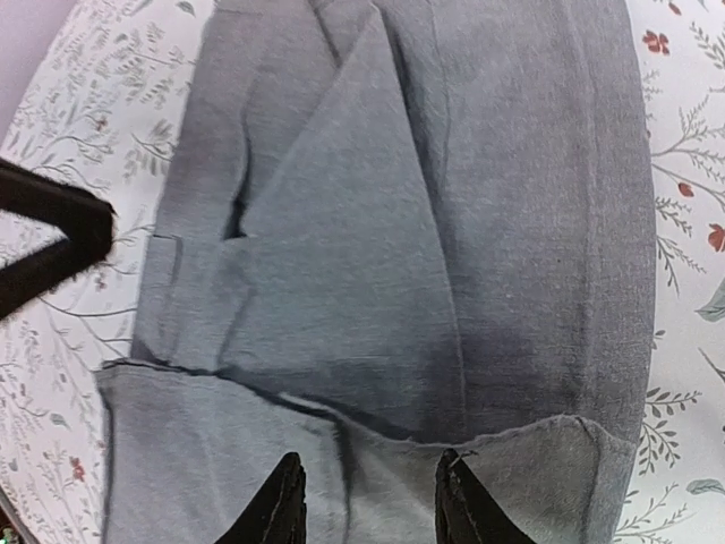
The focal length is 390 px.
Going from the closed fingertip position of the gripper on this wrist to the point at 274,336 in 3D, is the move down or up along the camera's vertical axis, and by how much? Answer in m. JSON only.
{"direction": "up", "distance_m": 0.026}

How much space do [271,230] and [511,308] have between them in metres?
0.100

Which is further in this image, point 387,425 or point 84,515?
point 84,515

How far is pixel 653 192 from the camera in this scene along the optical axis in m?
0.123

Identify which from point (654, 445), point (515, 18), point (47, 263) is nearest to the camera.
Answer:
point (47, 263)

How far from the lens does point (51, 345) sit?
211 mm

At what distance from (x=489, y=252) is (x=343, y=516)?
0.118m

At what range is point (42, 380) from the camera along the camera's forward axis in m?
0.211

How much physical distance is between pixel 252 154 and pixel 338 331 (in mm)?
94

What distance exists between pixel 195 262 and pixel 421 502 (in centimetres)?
14.6

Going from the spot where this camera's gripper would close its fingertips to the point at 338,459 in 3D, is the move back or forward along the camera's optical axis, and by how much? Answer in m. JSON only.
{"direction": "forward", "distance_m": 0.045}

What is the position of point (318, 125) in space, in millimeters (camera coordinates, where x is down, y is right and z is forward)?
(-61, -19, 155)

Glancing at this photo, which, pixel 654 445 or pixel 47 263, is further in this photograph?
pixel 654 445

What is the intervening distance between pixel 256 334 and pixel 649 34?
0.778 feet

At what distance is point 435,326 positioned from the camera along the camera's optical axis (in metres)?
0.134

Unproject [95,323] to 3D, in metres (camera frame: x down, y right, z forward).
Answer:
(0.033, -0.166, 0.197)

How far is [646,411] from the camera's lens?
0.112 m

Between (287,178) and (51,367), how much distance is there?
22.7 centimetres

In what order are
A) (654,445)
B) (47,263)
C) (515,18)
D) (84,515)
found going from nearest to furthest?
(47,263) → (654,445) → (515,18) → (84,515)

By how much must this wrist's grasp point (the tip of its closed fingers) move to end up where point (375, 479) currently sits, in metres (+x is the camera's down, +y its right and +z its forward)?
(0.029, 0.003, 0.042)

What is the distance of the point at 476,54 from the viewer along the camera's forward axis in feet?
0.468

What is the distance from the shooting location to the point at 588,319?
0.119 meters

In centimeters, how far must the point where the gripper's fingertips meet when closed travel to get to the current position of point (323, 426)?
5.2

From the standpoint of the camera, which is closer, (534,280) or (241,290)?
(534,280)

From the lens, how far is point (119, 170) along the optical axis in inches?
8.35

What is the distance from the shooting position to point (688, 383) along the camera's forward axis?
108 mm

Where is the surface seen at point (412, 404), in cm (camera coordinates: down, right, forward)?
(4.9, 1.8, 13.4)
